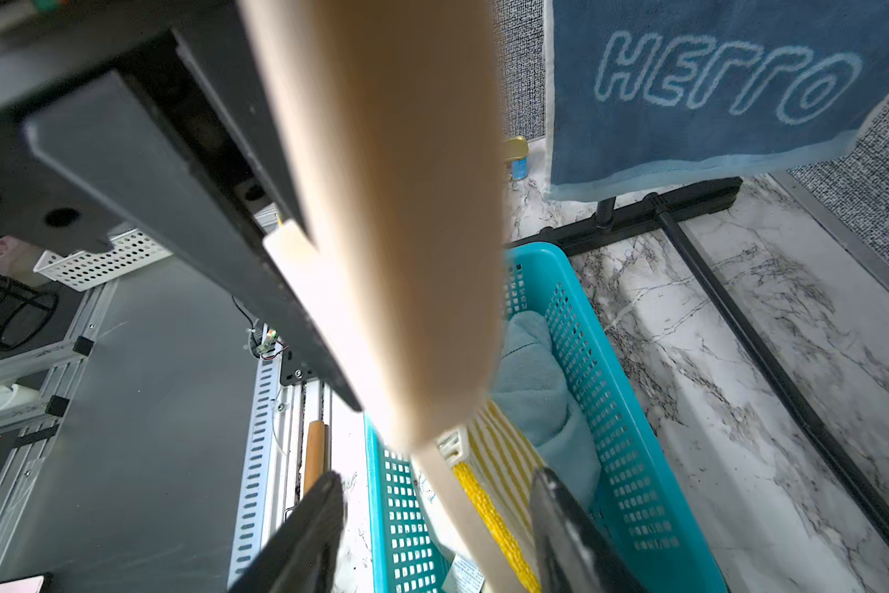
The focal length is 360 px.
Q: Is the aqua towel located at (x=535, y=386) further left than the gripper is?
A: no
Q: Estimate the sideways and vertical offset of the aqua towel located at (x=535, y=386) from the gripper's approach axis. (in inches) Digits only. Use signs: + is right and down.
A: [4.4, 7.6]
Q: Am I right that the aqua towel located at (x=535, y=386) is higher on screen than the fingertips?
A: yes
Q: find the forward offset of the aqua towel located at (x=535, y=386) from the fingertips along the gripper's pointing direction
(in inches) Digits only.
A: 10.3
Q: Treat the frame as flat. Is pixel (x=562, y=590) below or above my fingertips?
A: below
